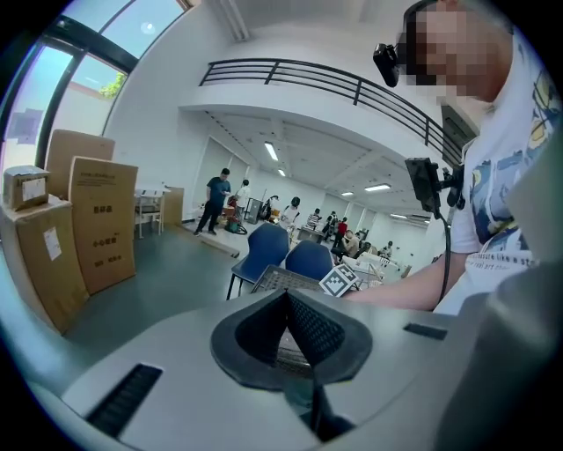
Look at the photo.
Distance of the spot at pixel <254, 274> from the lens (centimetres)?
116.8 cm
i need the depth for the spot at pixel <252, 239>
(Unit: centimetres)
138.8 cm
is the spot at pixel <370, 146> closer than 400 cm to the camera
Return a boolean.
true
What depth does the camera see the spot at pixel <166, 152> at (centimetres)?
202.5 cm
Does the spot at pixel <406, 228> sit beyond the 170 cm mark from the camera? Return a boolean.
true
